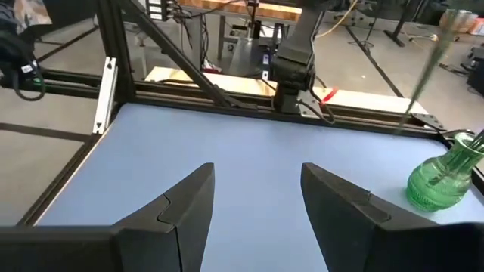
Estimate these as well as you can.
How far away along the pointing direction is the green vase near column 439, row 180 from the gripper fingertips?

22.6 centimetres.

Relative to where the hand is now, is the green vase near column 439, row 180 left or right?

From what I can see, right.

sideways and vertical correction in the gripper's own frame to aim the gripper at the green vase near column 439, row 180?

Shift 29.3 centimetres right and 14.1 centimetres down.

